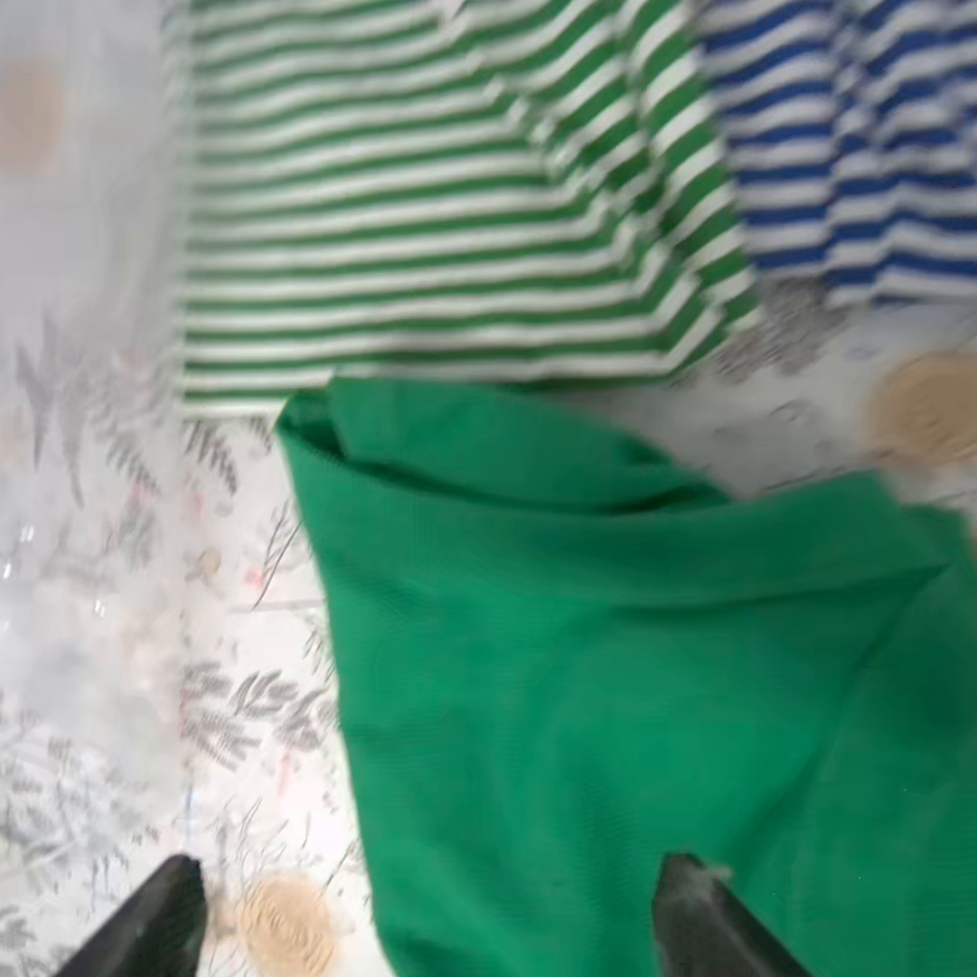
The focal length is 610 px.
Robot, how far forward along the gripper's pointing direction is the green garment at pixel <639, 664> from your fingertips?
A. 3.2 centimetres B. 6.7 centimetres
B
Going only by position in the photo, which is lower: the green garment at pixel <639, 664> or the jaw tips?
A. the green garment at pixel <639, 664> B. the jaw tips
B
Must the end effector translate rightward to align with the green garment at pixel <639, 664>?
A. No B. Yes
B
